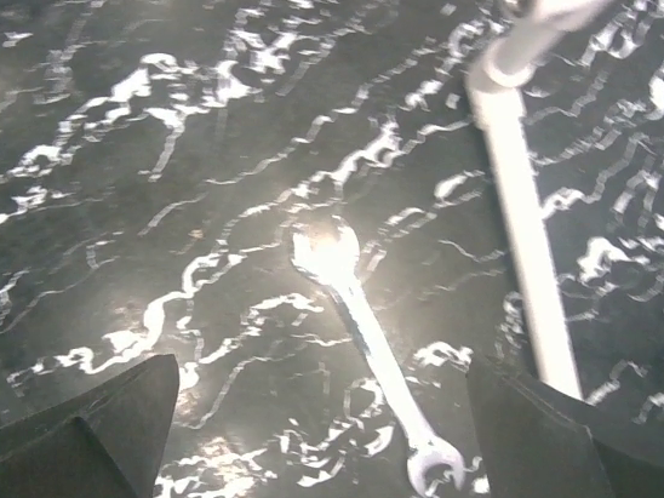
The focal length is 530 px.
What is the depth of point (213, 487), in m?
0.376
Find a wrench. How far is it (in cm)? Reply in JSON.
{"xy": [326, 261], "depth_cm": 37.8}
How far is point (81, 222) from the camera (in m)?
0.367
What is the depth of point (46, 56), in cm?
36.4
